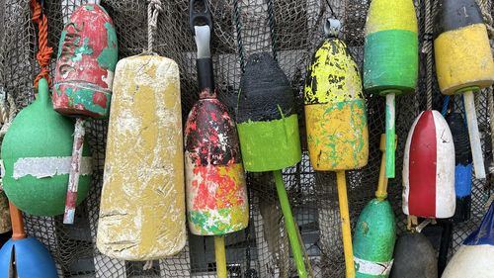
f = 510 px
### What is the depth value of the surface at [134, 159]? Use millimeters. No need to be exact. Tell me briefly.
Roughly 1014 millimetres.

### What's the range from the camera to the wooden stick at [74, 171]? Use millimeters. No need to be exact. Tell me briefly.
1057 millimetres from the camera.

### Tell me how far into the scene the plastic buoy at [429, 168] sits, measured from the camera. Use millimeters. No need to be exact. Tell me briefly.
Roughly 1060 millimetres from the viewpoint.

### Let me know whether the surface at [39, 151] is farther from the camera than 2000 millimetres. Reply YES or NO.
NO

